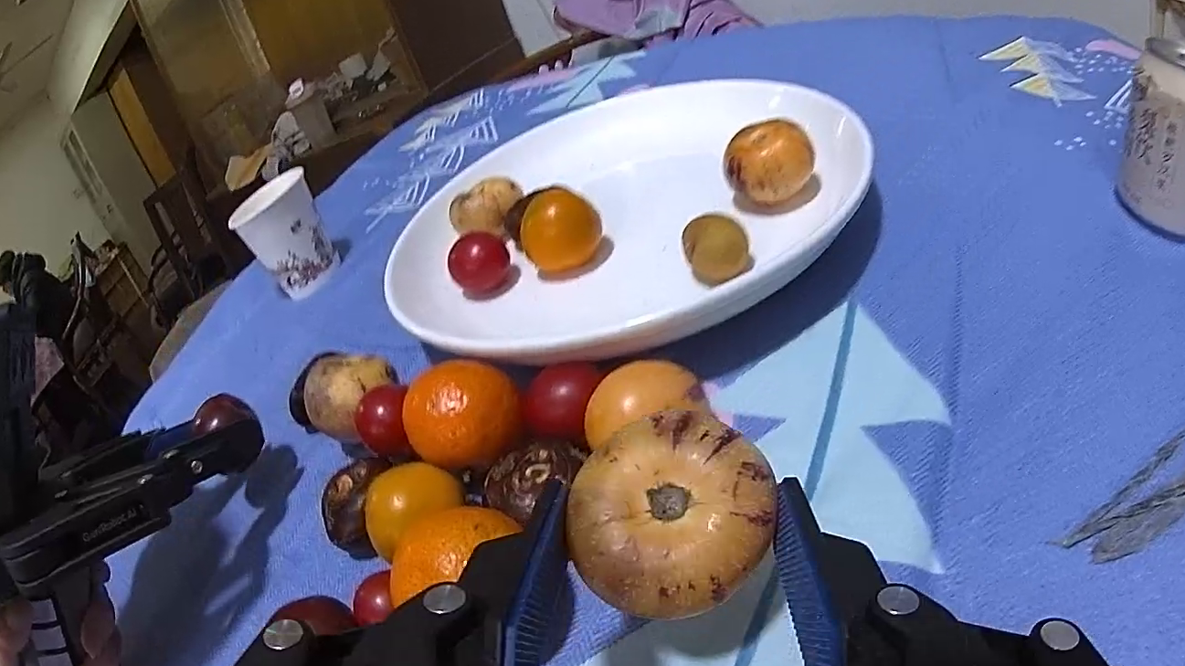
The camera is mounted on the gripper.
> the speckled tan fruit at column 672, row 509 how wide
1.8 inches.
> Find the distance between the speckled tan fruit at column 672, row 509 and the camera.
4.4 inches.
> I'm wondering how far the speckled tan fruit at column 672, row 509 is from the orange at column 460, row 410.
3.9 inches.
